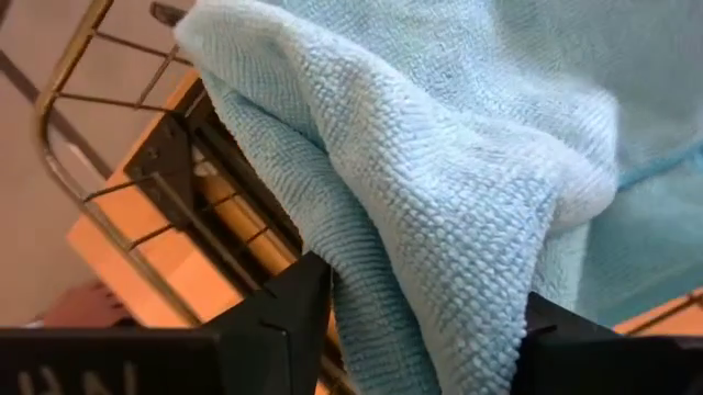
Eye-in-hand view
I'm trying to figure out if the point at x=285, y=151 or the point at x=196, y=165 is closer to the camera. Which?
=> The point at x=285, y=151, by the look of it.
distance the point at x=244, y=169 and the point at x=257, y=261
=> The distance is about 70 millimetres.
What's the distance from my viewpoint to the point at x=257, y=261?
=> It's 260 millimetres away.
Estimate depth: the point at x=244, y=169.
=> Its depth is about 236 millimetres.
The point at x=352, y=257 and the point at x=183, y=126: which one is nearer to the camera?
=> Closer: the point at x=352, y=257
